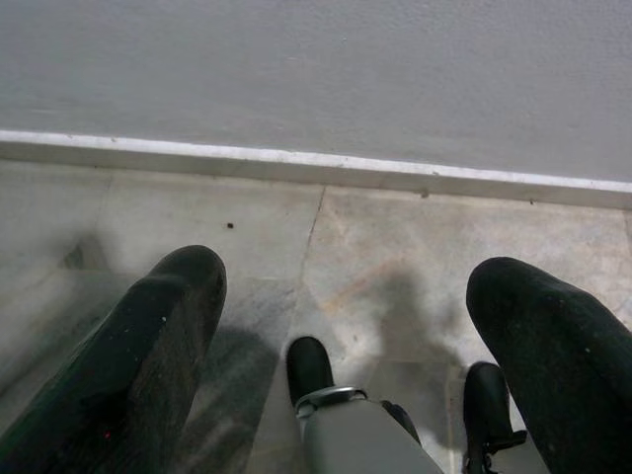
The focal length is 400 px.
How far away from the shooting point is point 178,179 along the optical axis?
26.88 inches

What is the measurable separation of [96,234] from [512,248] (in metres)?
0.71

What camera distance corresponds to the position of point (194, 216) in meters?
0.67

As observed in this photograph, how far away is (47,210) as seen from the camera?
0.66 meters

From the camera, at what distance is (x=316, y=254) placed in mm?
678

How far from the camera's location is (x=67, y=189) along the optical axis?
670 mm

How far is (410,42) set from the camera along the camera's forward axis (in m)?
0.37

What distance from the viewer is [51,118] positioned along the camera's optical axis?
55.2cm

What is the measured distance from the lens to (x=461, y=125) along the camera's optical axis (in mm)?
506

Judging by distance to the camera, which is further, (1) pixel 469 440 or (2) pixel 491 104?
(1) pixel 469 440

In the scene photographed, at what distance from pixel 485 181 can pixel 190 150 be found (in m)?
0.47

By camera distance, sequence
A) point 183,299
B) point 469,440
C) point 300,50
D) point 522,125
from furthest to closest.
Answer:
point 469,440
point 522,125
point 300,50
point 183,299

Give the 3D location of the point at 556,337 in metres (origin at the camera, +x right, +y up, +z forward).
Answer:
(0.041, -0.018, 0.071)

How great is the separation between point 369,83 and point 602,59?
0.22 meters

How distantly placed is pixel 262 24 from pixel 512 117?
31.2 cm

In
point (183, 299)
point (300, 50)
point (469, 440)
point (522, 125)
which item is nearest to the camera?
point (183, 299)

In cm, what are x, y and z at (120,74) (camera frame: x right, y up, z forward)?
(-22.0, 17.7, 44.0)

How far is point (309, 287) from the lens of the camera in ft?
2.18

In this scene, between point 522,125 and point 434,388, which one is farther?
point 434,388

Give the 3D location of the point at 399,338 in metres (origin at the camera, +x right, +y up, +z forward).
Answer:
(0.128, -0.168, 0.661)

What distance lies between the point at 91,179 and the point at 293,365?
45.8cm

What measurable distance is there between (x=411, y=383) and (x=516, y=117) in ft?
1.39

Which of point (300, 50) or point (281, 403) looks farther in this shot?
point (281, 403)
